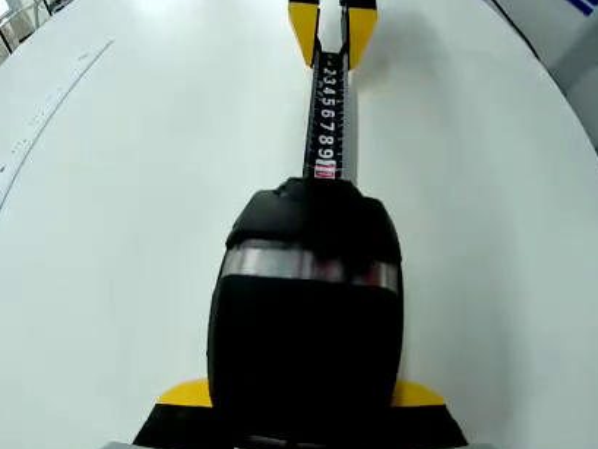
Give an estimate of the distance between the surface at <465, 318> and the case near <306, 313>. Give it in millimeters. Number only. 105
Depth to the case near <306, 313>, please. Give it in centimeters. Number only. 6.6
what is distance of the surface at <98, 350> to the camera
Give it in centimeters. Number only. 13.2
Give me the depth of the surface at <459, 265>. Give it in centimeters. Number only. 14.4
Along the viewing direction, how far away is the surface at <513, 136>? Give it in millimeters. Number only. 190
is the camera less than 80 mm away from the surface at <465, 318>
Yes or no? no
